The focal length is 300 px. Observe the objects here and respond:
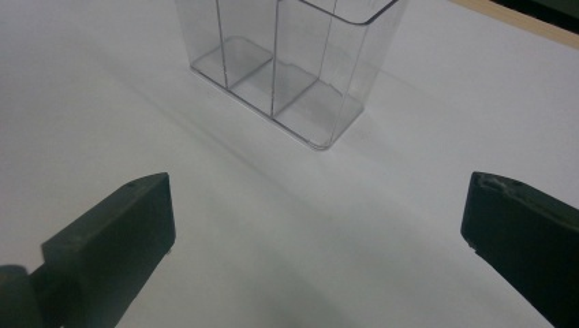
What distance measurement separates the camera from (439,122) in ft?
0.70

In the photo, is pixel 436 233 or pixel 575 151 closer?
pixel 436 233

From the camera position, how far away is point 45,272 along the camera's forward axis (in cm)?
5.2

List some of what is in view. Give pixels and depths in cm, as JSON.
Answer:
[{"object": "organizer", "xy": [287, 62], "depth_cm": 15.2}]

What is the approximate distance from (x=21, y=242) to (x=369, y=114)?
21.5cm

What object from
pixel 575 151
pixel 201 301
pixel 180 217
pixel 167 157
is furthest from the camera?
pixel 575 151

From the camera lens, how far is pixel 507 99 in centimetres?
23.5

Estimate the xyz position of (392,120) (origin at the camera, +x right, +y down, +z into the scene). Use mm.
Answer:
(74, -30, 212)

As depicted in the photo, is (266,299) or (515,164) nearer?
(266,299)

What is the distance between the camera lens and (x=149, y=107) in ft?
0.66

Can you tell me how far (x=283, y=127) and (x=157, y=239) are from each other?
0.421 ft

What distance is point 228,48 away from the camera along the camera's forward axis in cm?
17.8

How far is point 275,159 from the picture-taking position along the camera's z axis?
7.27 inches

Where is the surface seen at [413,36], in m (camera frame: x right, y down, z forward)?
(0.116, -0.119, 0.277)

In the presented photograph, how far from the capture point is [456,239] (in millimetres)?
163

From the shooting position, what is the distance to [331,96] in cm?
15.1

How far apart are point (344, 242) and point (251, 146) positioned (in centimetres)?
8.1

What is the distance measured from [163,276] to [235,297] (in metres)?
0.04
